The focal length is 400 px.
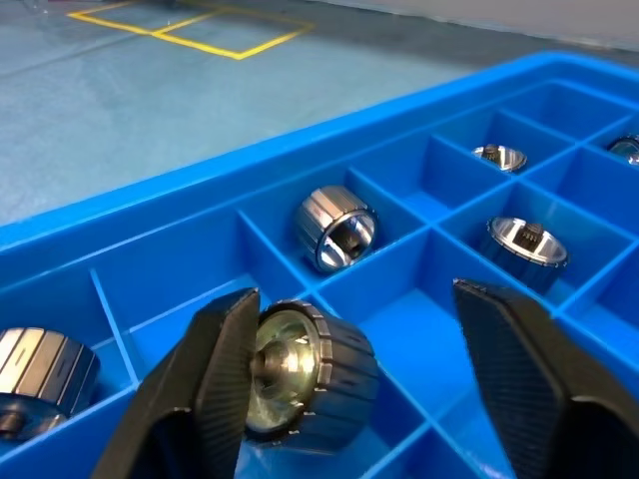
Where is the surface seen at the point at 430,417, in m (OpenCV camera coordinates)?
(0.031, 0.050, 0.112)

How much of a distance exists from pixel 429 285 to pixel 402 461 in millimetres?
88

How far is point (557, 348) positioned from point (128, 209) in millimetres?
129

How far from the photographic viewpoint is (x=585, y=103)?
0.242 meters

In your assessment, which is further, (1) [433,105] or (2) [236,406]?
(1) [433,105]

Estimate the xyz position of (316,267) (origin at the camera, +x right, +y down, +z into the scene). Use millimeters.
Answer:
(-2, 13, 186)

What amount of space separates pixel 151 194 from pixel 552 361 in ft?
0.420

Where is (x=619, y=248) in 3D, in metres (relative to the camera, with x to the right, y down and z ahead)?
(0.130, 0.004, 0.169)

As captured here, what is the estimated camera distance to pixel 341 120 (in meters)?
0.189

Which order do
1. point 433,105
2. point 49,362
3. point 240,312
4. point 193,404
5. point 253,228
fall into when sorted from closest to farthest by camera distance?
point 193,404, point 240,312, point 49,362, point 253,228, point 433,105

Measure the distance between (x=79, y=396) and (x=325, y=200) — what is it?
0.119m

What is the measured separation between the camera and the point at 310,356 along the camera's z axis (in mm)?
103

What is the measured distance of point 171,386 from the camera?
2.54 inches

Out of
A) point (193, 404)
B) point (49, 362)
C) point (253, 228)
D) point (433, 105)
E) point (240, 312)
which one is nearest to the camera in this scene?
point (193, 404)

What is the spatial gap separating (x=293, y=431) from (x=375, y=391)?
2.9cm

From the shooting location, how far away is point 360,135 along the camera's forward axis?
189mm

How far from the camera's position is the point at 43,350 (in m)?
0.121

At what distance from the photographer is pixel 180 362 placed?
0.069 meters

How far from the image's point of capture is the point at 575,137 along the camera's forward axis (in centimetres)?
25.1

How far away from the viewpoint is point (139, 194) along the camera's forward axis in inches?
5.45

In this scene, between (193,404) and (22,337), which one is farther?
(22,337)

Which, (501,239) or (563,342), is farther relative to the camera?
(501,239)

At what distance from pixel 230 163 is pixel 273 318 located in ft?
0.232
